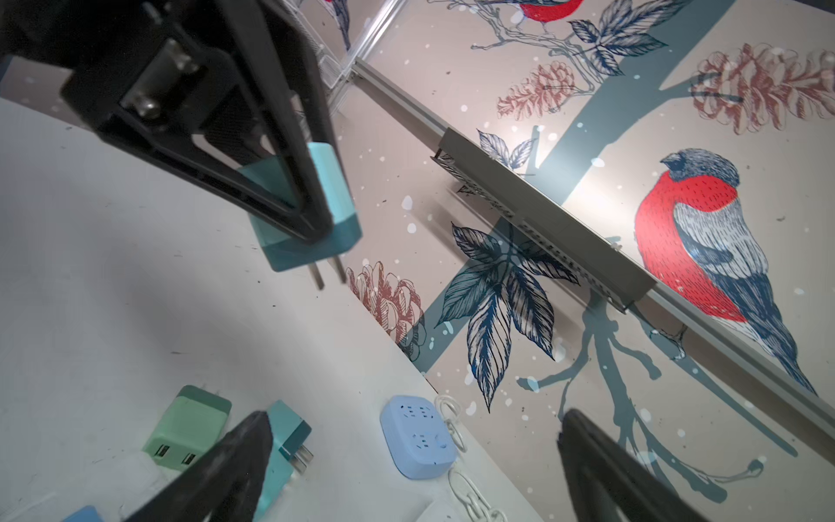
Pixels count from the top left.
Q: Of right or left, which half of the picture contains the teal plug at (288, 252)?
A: Left.
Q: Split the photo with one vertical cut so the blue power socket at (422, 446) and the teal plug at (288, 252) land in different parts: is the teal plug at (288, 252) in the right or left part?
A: Left.
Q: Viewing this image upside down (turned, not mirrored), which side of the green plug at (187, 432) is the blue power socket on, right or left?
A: Left.
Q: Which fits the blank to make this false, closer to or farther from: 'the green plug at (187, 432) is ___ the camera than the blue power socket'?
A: Farther from.
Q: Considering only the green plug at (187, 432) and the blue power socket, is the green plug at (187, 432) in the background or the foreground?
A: The foreground.
